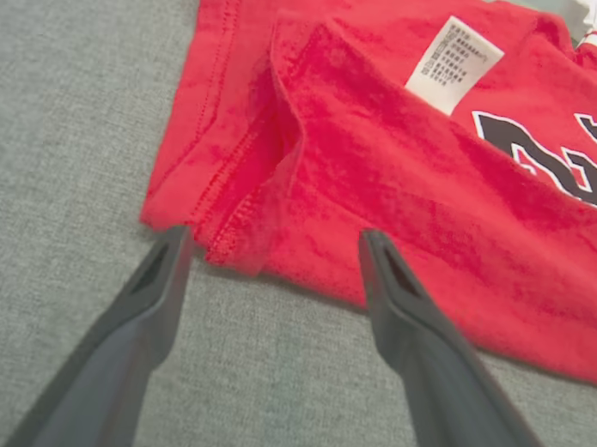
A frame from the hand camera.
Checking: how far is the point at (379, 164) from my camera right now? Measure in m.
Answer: 0.167 m
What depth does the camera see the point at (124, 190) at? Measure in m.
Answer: 0.137 m
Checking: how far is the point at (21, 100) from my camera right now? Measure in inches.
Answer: 5.5 in
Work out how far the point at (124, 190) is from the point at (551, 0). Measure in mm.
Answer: 838 mm
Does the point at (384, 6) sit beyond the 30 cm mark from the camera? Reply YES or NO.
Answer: NO
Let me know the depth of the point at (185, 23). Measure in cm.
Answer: 18.7 cm
